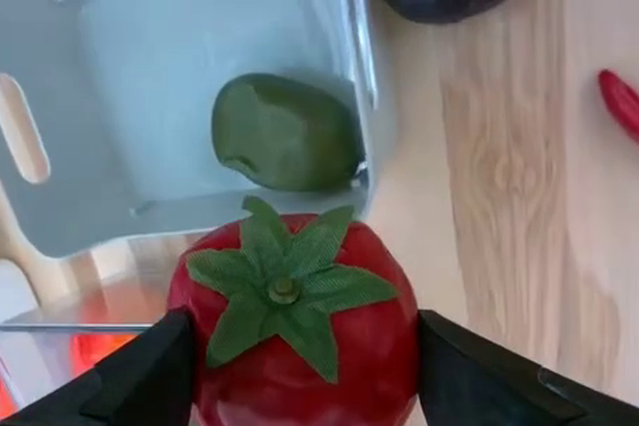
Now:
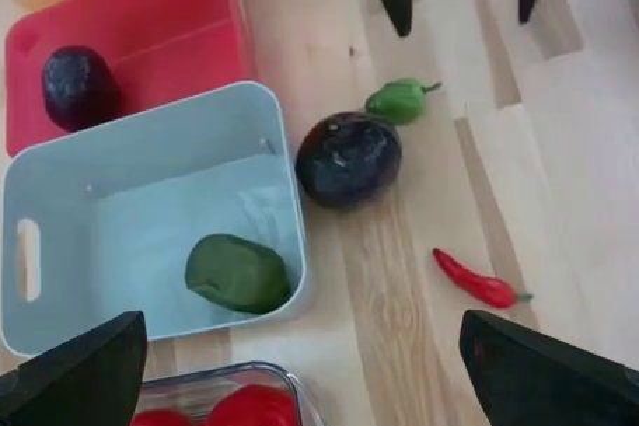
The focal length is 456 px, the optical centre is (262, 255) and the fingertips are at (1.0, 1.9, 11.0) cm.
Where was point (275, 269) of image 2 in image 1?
[332, 131]
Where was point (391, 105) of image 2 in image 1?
out of view
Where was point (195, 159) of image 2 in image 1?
out of view
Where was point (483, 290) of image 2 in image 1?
out of view
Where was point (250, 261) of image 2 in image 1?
[291, 127]
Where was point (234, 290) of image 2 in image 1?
[276, 171]
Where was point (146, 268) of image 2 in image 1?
[169, 120]
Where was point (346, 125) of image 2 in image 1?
out of view
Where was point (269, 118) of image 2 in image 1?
out of view
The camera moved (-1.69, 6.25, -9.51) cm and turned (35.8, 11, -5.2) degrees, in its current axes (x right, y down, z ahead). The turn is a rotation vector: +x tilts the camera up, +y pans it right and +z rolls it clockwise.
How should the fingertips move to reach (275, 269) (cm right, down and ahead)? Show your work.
Same point in image 1: (332, 131)
Lens distortion: small
With the camera's turn undone = (332, 131) rotated by (-35.8, -11, 5.2) degrees = (239, 430)
Disparity in y = 430 - 269 = 161 px
Pixels from centre = 430 - 255 = 175 px
Depth = (focal length · move down - pixels from centre · move ahead) / disparity = (456 · 6.25 - 175 · (-9.51)) / 161 = (2850 - (-1664.25)) / 161 = 4514.25 / 161 = 28.0 cm
Right of the camera = (x - centre x) · depth / focal length = (275 - 262) · 28.0 / 456 = 0.8 cm
Down from the camera = (y - centre y) · depth / focal length = (269 - 255) · 28.0 / 456 = 0.9 cm
From the fingertips = (right, down, depth) - fingertips = (0.8, 0.9, 28.0) - (1.0, 1.9, 11.0) = (-0.2, -1.0, 17.0) cm
Between the fingers? no
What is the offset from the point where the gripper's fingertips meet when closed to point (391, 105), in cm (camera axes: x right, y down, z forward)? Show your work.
Same point in image 1: out of view, so can't triangulate
Estimated depth ≈ 30.5 cm
Right of the camera = (x - centre x) · depth / focal length = (391 - 262) · 30.5 / 456 = 8.6 cm
Down from the camera = (y - centre y) · depth / focal length = (105 - 255) · 30.5 / 456 = -10.0 cm
From the fingertips = (right, down, depth) - fingertips = (8.6, -10.0, 30.5) - (1.0, 1.9, 11.0) = (7.6, -11.9, 19.5) cm
Between the fingers? no
